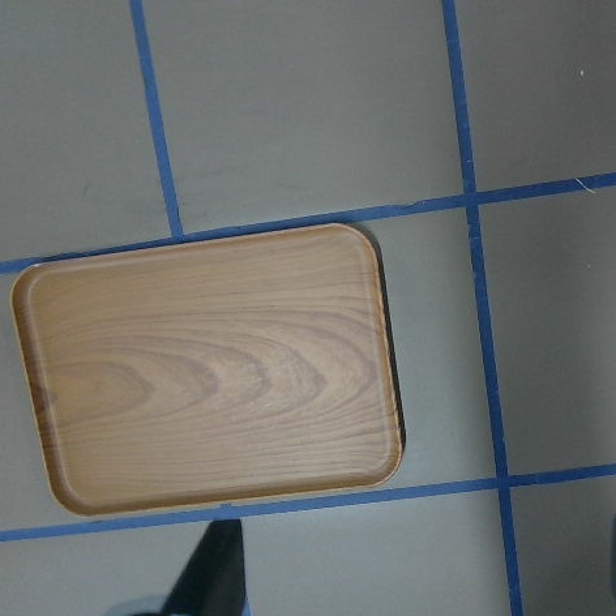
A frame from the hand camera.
The gripper's remaining advance to be level with the tray at pixel (214, 371) is 13.9 inches.
In the left-right direction, the tray at pixel (214, 371) is displaced from the claw by 6.0 inches to the left.
